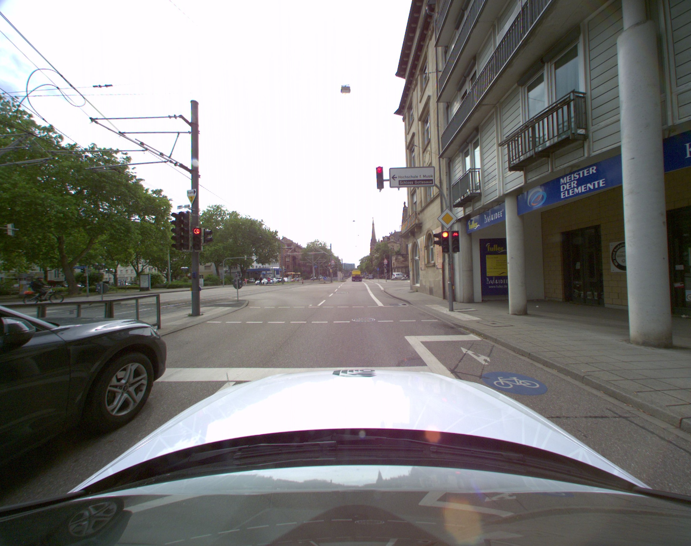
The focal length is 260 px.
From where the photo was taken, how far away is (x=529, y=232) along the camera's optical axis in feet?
39.7

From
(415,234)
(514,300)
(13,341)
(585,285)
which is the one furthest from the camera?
(415,234)

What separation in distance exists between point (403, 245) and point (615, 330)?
74.3 m

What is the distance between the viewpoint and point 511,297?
846 cm

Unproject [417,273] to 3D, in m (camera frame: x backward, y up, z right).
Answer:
(-21.03, -0.15, 5.44)

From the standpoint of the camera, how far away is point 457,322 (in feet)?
24.5

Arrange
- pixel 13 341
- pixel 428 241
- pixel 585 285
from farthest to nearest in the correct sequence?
pixel 428 241 > pixel 585 285 > pixel 13 341

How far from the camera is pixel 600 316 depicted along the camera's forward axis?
7.43 m

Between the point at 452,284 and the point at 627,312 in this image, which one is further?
the point at 452,284

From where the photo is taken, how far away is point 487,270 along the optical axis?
1226cm

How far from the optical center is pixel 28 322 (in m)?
1.82

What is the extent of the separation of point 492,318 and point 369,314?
401 centimetres

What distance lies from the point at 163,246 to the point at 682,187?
47.7 m

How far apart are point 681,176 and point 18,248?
54.0 metres

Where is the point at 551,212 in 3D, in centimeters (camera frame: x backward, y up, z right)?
(-1153, 258, 898)

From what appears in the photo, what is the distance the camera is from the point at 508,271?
28.0 feet

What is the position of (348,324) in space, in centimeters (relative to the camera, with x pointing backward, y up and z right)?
(-777, -158, -6)

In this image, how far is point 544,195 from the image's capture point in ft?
23.5

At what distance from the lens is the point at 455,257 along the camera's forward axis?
41.3 feet

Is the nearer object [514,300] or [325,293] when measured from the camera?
[514,300]

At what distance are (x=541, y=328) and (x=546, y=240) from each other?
25.5 ft

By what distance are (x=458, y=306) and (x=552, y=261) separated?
4.84 metres
